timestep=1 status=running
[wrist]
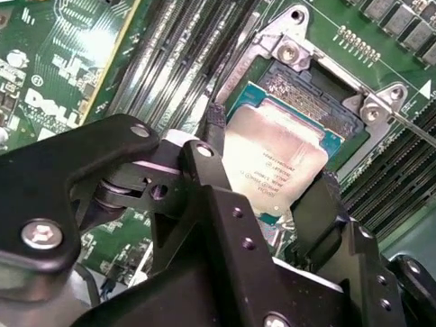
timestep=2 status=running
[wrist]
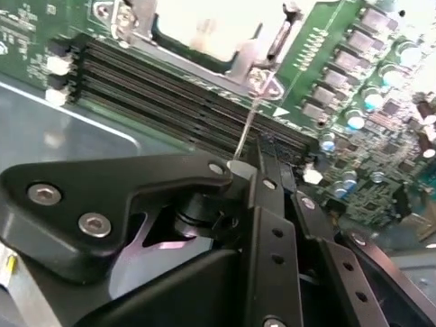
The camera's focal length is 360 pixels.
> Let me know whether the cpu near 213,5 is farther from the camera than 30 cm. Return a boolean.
False
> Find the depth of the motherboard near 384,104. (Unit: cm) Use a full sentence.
The distance from the camera to the motherboard near 384,104 comes out to 18.4 cm.
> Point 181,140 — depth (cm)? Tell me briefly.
Measured from the camera, point 181,140 is 22.4 cm away.
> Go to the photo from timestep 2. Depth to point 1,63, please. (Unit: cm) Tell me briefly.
Point 1,63 sits 21.4 cm from the camera.
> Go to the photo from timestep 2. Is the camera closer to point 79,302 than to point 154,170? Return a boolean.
True
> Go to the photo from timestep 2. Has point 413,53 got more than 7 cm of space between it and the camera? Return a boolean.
True
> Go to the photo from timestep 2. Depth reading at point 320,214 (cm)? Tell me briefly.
The camera is separated from point 320,214 by 12.0 cm.
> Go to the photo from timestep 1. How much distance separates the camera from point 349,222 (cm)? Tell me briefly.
The picture puts point 349,222 at a depth of 11.9 cm.
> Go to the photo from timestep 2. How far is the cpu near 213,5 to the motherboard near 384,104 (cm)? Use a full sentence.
A straight line from the cpu near 213,5 to the motherboard near 384,104 would be 9.9 cm long.
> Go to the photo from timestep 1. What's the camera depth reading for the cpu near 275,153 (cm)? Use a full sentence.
The distance from the camera to the cpu near 275,153 comes out to 14.2 cm.
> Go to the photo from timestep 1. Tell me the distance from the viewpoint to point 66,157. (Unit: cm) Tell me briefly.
The camera sees point 66,157 at a depth of 8.2 cm.
